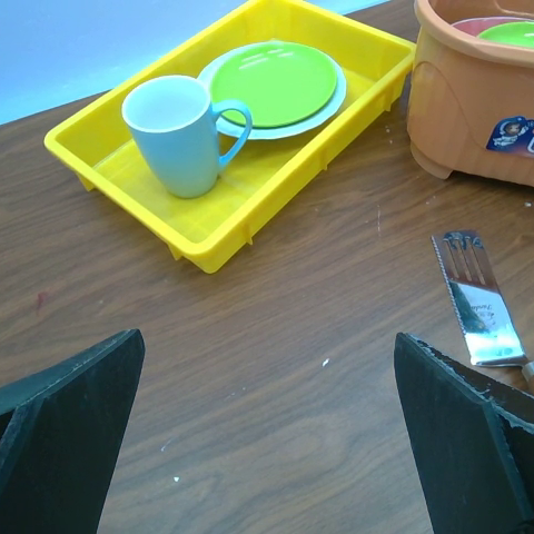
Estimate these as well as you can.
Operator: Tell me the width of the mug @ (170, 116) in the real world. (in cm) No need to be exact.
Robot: ~11 centimeters.
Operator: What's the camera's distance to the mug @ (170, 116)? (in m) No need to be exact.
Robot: ~0.42 meters.
